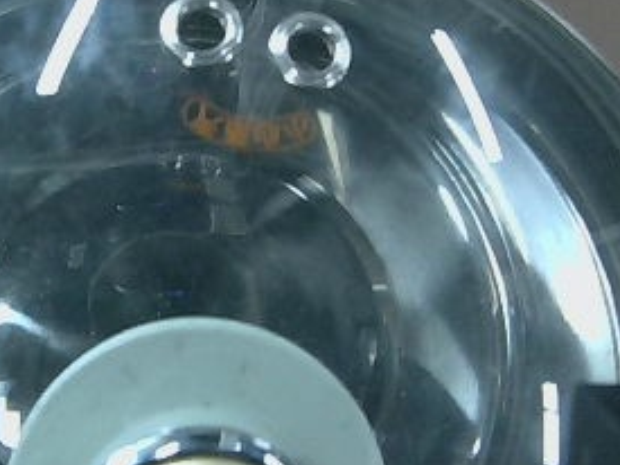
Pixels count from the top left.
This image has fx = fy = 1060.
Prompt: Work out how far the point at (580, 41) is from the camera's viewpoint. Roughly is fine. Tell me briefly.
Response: The point at (580, 41) appears at a camera distance of 22 cm.

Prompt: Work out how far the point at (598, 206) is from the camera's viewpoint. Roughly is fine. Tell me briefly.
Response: The point at (598, 206) appears at a camera distance of 22 cm.

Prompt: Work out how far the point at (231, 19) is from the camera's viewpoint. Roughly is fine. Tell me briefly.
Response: The point at (231, 19) appears at a camera distance of 21 cm.

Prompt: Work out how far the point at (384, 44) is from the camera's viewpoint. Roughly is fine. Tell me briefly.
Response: The point at (384, 44) appears at a camera distance of 21 cm.

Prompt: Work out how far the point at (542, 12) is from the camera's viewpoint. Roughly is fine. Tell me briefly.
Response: The point at (542, 12) appears at a camera distance of 21 cm.

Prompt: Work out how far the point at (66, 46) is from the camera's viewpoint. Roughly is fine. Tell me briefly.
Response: The point at (66, 46) appears at a camera distance of 21 cm.

